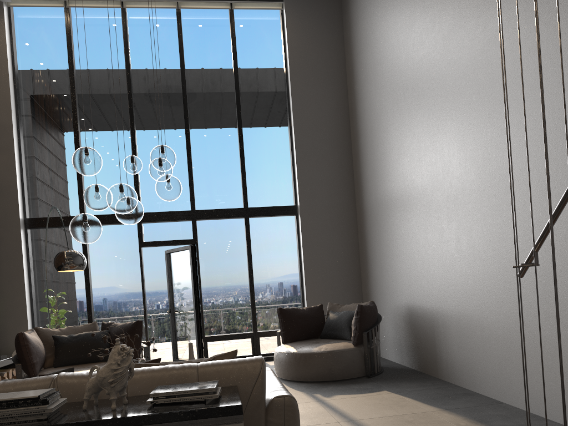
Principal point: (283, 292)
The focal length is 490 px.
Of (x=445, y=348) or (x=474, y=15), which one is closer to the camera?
(x=474, y=15)

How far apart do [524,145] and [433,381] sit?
2.68m

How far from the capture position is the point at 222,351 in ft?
26.2

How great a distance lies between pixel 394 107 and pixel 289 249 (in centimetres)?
288

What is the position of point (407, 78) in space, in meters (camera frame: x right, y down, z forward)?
(1.46, -2.52, 5.73)

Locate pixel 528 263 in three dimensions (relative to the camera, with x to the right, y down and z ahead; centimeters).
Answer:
(106, -12, 212)

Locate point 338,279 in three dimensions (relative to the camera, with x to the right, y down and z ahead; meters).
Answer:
(0.90, -0.20, 8.02)

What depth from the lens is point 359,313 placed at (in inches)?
230

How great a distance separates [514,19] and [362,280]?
4710mm

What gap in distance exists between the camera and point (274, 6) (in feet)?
26.3

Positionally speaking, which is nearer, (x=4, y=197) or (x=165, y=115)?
(x=4, y=197)

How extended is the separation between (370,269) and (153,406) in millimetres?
5974

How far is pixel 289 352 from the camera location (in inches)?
234

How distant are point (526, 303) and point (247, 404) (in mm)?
2655

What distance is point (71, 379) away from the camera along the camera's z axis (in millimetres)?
2239

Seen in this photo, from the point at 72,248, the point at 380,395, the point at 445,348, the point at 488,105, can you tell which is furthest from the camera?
the point at 72,248

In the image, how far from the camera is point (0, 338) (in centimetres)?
726

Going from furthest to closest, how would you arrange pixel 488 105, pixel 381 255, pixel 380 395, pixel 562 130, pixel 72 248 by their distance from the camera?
1. pixel 72 248
2. pixel 381 255
3. pixel 380 395
4. pixel 488 105
5. pixel 562 130

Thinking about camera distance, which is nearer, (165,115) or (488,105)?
(488,105)

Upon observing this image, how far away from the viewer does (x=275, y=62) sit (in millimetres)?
8153

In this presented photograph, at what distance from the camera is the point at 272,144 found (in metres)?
8.14

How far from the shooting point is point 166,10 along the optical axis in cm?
790

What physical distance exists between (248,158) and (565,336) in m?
5.87
